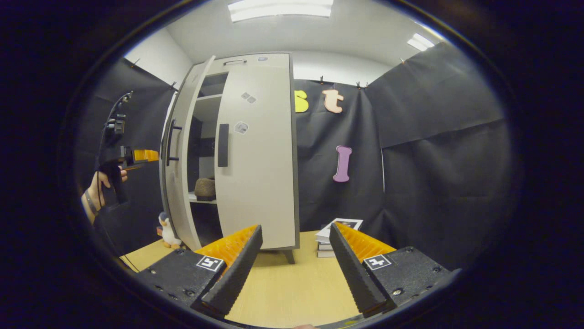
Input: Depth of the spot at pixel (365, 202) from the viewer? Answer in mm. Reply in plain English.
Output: The camera sees the spot at pixel (365, 202) at a depth of 982 mm.
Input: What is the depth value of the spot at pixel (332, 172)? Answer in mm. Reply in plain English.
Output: The z-distance from the camera to the spot at pixel (332, 172) is 1005 mm.
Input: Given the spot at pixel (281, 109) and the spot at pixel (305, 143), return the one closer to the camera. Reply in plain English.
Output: Between the spot at pixel (281, 109) and the spot at pixel (305, 143), the one that comes first in depth is the spot at pixel (281, 109).
